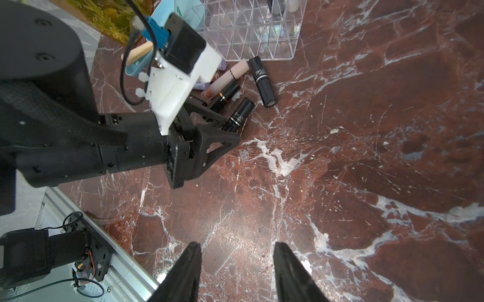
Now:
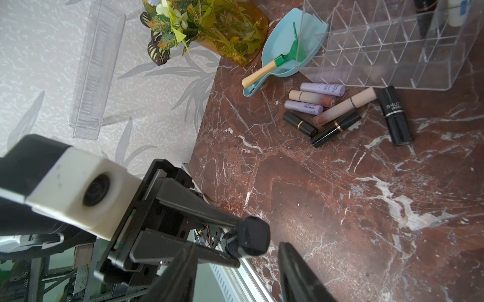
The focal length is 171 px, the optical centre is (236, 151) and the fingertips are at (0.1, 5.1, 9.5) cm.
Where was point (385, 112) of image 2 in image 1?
[256, 79]
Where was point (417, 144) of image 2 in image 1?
[279, 103]
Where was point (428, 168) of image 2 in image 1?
[288, 121]
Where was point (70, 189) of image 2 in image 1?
out of view
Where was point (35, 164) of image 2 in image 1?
out of view
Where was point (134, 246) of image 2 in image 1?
out of view
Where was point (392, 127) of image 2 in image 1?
[261, 90]
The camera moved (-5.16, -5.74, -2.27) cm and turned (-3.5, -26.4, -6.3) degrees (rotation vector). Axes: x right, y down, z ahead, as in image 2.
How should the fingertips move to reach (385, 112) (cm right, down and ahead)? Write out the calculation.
In image 1: (256, 79)
Lens distortion: small
With the camera's turn undone = (256, 79) rotated by (3.5, 26.4, 6.3) degrees = (361, 58)
Parallax in y = 58 − 112 = -54 px
Pixels from centre = 58 − 151 = -93 px
Depth = (focal length × move down − pixels from centre × move ahead) / parallax = (171 × (-5.74) − (-93) × (-2.27)) / (-54) = (-981.54 − 211.11) / (-54) = -1192.65 / (-54) = 22.1 cm
Right of the camera ≈ 19.5 cm
Down from the camera ≈ -4.7 cm
From the fingertips = (right, down, depth) − fingertips = (19.5, -4.7, 22.1) − (0.1, 5.1, 9.5) = (19.4, -9.8, 12.6) cm
If I closed now, would that point be between the fingertips? no
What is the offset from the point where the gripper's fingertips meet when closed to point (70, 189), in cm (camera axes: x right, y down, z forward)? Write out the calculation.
In image 1: out of view, so can't triangulate
Depth ≈ 8.4 cm
Right of the camera ≈ -8.2 cm
Down from the camera ≈ 1.7 cm
From the fingertips = (right, down, depth) − fingertips = (-8.2, 1.7, 8.4) − (0.1, 5.1, 9.5) = (-8.3, -3.4, -1.1) cm
If I closed now, would that point be between the fingertips? no
